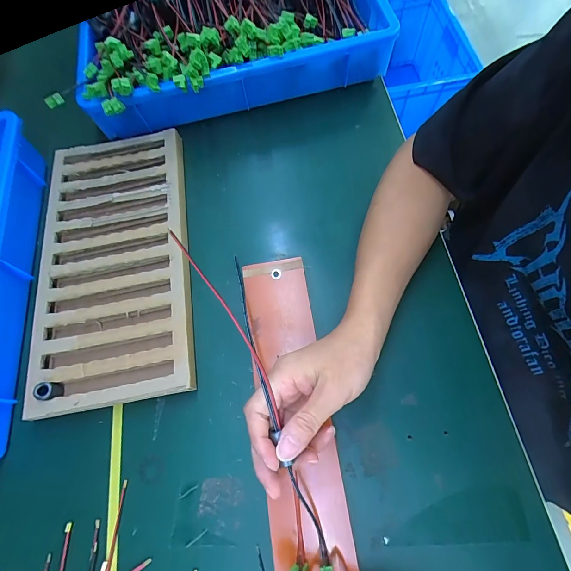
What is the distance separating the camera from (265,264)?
1.298ft

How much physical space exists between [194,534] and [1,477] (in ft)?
0.694

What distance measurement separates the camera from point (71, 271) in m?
0.390

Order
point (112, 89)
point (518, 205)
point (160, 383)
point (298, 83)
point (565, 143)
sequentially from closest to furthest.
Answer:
point (565, 143) → point (518, 205) → point (160, 383) → point (112, 89) → point (298, 83)

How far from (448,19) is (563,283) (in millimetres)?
1100

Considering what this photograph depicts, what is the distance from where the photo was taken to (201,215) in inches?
16.69

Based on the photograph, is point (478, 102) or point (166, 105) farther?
point (166, 105)

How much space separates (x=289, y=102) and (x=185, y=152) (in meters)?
0.166

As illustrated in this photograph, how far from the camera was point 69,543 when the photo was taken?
312 mm

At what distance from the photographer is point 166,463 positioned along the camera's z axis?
1.099 feet

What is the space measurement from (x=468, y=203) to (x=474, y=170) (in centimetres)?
4.7

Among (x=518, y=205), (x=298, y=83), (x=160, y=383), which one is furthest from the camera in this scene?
(x=298, y=83)

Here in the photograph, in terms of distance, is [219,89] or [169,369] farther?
[219,89]

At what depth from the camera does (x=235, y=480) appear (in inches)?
12.75

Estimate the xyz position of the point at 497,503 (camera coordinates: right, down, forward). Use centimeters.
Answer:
(19.0, 19.6, 29.9)

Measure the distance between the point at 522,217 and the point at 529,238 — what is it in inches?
0.85

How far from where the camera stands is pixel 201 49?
0.392m

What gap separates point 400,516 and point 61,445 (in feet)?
1.130

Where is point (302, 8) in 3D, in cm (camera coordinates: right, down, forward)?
(2.3, -37.1, 44.5)

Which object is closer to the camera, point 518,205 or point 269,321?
point 518,205

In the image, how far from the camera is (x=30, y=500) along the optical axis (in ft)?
1.084

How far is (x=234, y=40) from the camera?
402 millimetres

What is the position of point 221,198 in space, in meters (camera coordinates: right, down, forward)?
(-0.085, -0.115, 0.440)
